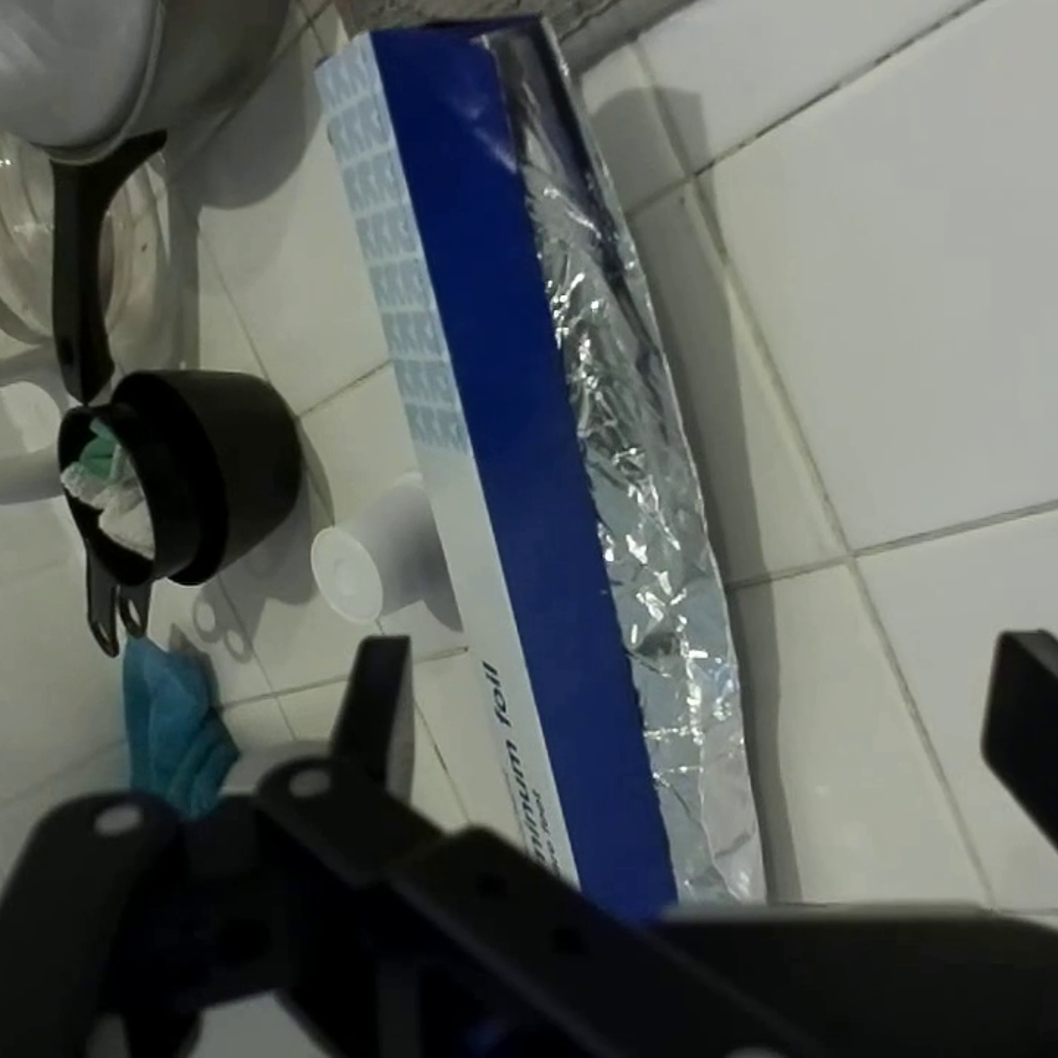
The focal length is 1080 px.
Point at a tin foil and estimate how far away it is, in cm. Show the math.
Location: (644, 479)
Opposite edges: (588, 475), (690, 451)
Apparent size = sqrt((690 - 588)**2 + (475 - 451)**2) = 105 px
Real size ~ 2.9 cm
Distance = focal length * real size / apparent size = 1080 * 2.9 / 105 = 29.8 cm
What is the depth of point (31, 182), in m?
0.54
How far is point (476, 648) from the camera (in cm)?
33.8
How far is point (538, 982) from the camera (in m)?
0.08
